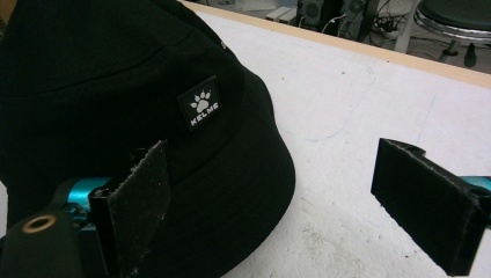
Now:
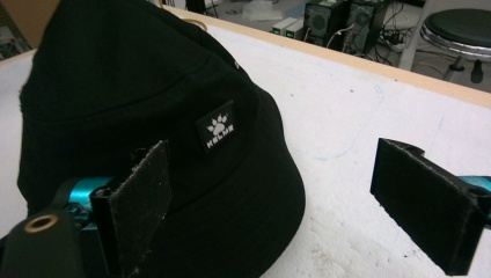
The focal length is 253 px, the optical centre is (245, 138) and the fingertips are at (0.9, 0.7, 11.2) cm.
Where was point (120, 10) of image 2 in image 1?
out of view
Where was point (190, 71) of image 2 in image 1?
[169, 43]
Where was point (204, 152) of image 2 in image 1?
[188, 130]
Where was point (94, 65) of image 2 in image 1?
[65, 36]
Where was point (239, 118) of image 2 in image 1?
[223, 95]
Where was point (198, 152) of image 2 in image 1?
[182, 130]
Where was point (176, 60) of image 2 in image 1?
[154, 33]
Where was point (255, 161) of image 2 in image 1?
[242, 141]
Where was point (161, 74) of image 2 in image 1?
[138, 46]
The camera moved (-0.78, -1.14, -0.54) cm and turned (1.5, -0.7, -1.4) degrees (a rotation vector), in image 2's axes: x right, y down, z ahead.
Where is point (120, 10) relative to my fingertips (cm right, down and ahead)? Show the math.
In image 1: out of view, so can't triangulate
Estimated depth ≈ 15.1 cm
Right of the camera ≈ -7.6 cm
Down from the camera ≈ -7.7 cm
Offset = (right, down, depth) - fingertips = (-7.6, -7.7, 15.1) - (0.9, 0.7, 11.2) = (-8.5, -8.4, 3.9) cm
Is that point where the fingertips would close? no
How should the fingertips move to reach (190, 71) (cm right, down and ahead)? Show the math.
In image 1: (169, 43)
Lens distortion: small
Without the rotation = (169, 43) rotated by (-1.5, 0.7, 1.4) degrees = (175, 49)
Disparity in y = 49 - 71 = -22 px
Pixels from centre = 49 - 138 = -89 px
Depth = (focal length * move down - pixels from centre * move ahead) / disparity = (253 * (-1.14) - (-89) * (-0.54)) / (-22) = (-288.42 - 48.06) / (-22) = -336.48 / (-22) = 15.3 cm
Right of the camera = (x - centre x) * depth / focal length = (190 - 245) * 15.3 / 253 = -3.3 cm
Down from the camera = (y - centre y) * depth / focal length = (71 - 138) * 15.3 / 253 = -4.1 cm
Offset = (right, down, depth) - fingertips = (-3.3, -4.1, 15.3) - (0.9, 0.7, 11.2) = (-4.2, -4.8, 4.1) cm
Is that point where the fingertips would close? no
